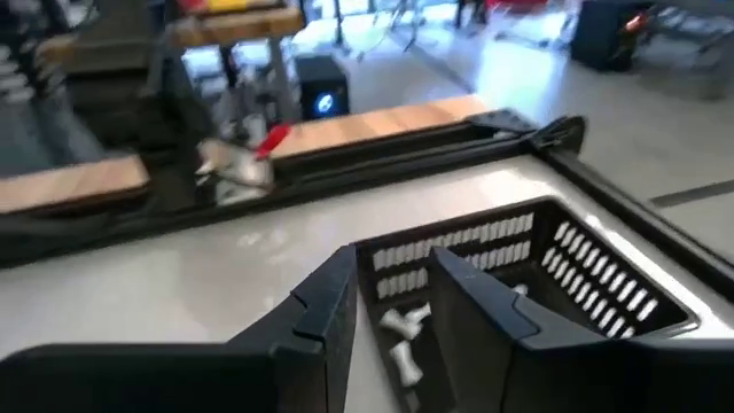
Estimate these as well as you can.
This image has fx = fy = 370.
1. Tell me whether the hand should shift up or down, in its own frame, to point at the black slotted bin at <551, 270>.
Down.
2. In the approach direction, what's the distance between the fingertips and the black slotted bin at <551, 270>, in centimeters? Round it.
13 centimeters.
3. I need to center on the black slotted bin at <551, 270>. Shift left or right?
Right.
